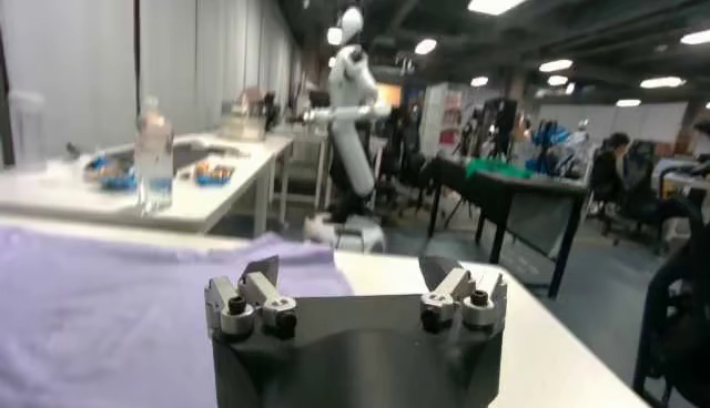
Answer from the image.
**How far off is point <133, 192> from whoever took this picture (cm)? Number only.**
74.8

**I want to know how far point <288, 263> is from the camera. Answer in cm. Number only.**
55.1

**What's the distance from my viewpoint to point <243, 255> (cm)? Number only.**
55.3

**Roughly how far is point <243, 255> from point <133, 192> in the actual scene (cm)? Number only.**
36.5

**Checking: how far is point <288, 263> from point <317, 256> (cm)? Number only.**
4.9

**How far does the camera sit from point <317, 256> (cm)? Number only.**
57.8

